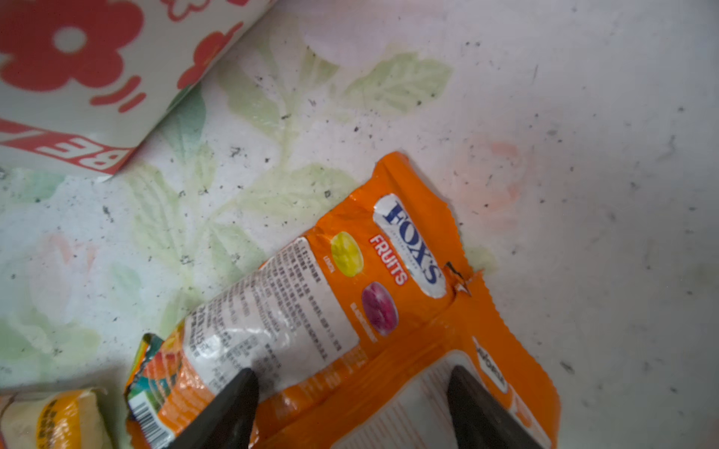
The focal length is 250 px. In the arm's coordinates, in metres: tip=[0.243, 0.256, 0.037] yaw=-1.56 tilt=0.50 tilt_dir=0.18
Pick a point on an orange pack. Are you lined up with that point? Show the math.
Orange pack: at (388, 409)
Spot straight below the gripper: (349, 382)
Error right in the picture ~ 0.013 m
Error up in the picture ~ -0.003 m
Picture right, in the arm's axes = (cos(yaw), sin(yaw)) = (cos(-1.56), sin(-1.56)) = (0.011, -1.000)
Picture up, in the arm's axes = (-sin(yaw), cos(yaw)) = (1.000, 0.011)
Move = error right * picture right + error up * picture up = 0.013 * (0.011, -1.000) + (-0.003) * (1.000, 0.011) = (-0.003, -0.013) m
Target = tip + move = (0.243, 0.256) + (-0.003, -0.013) = (0.240, 0.243) m
Distance to move = sqrt((-0.003)**2 + (-0.013)**2) = 0.013 m
Lined up (within 0.02 m)? 0.013 < 0.02, so yes
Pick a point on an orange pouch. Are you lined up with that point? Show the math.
Orange pouch: at (358, 283)
Spot straight below the gripper: (349, 382)
Error right in the picture ~ 0.003 m
Error up in the picture ~ 0.034 m
Picture right, in the arm's axes = (cos(yaw), sin(yaw)) = (cos(-1.56), sin(-1.56)) = (0.011, -1.000)
Picture up, in the arm's axes = (-sin(yaw), cos(yaw)) = (1.000, 0.011)
Move = error right * picture right + error up * picture up = 0.003 * (0.011, -1.000) + 0.034 * (1.000, 0.011) = (0.034, -0.003) m
Target = tip + move = (0.243, 0.256) + (0.034, -0.003) = (0.277, 0.253) m
Distance to move = sqrt(0.034**2 + (-0.003)**2) = 0.034 m
Lined up (within 0.02 m)? 0.034 >= 0.02, so no
